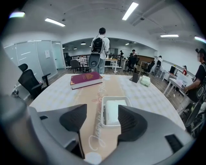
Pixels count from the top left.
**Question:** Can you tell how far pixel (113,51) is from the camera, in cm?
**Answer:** 458.2 centimetres.

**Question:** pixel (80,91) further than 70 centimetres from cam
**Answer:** No.

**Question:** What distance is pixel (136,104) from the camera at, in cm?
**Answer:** 24.7 centimetres.

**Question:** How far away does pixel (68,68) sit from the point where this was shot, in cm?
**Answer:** 363.9 centimetres.

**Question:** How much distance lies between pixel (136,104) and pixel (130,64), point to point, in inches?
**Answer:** 122.7 inches.

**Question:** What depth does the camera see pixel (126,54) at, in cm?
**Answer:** 467.9 centimetres.

